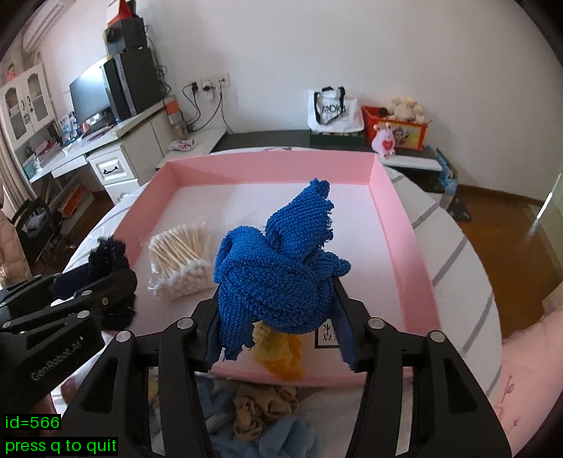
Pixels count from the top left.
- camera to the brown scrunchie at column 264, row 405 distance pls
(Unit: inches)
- 3.8 inches
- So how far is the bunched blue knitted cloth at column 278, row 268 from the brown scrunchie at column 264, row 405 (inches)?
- 3.6 inches
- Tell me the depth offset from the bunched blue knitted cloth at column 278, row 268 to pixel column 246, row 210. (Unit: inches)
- 6.7 inches
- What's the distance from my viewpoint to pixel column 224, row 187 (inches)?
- 11.6 inches
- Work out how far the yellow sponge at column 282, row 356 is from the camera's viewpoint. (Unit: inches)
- 4.1 inches
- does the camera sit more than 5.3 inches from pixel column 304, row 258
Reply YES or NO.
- NO
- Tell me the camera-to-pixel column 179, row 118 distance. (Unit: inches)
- 44.8 inches
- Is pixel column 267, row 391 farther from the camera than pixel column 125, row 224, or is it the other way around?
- pixel column 125, row 224
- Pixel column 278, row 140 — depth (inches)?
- 45.1 inches
